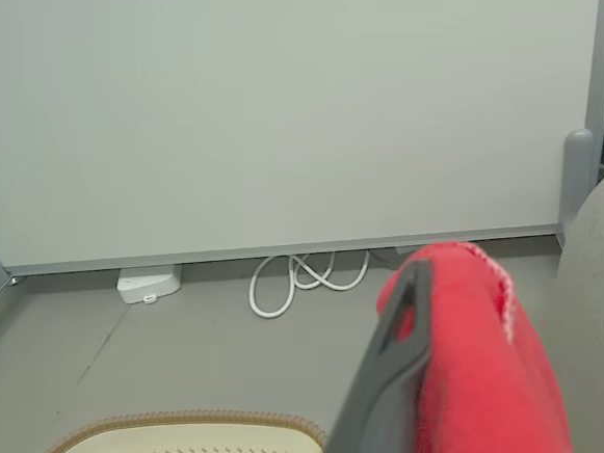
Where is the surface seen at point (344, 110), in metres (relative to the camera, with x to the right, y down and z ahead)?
(0.055, -0.151, 0.679)

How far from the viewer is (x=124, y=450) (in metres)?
0.547

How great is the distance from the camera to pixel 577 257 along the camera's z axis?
0.399m

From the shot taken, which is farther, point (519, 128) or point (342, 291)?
point (342, 291)

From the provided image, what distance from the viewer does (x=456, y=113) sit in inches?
25.57

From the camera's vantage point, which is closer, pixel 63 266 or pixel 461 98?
pixel 461 98

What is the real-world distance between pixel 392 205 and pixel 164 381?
40.6 cm

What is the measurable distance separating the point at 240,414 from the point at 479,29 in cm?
49.6

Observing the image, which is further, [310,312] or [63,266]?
[63,266]

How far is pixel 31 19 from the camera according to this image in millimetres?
692

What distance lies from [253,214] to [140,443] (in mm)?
363

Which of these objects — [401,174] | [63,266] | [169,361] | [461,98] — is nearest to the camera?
[461,98]

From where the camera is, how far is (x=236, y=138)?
2.411 ft

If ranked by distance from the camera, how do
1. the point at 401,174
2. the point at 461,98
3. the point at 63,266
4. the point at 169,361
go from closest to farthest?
the point at 461,98 < the point at 401,174 < the point at 169,361 < the point at 63,266

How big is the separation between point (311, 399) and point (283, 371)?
68 mm

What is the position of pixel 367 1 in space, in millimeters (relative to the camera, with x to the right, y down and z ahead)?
(74, -259, 593)

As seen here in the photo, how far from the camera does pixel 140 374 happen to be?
0.795 m

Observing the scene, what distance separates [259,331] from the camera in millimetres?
805

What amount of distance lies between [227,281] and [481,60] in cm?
55.7

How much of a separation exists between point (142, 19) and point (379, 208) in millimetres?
375

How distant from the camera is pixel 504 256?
31.65 inches

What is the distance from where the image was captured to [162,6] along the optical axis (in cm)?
65.0

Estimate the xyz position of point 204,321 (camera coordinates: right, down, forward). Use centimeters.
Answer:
(-14.8, 15.0, 85.5)
